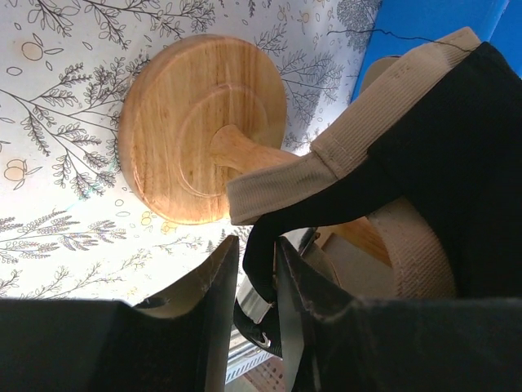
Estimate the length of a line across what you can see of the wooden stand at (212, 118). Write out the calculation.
Physical size ≈ 14.8 cm
Opposite edges: (131, 186), (275, 67)
Size in pixels = √((275 − 131)² + (186 − 67)²) = 187 px
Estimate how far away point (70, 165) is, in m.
0.202
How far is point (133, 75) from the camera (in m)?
0.205
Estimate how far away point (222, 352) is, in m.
0.091
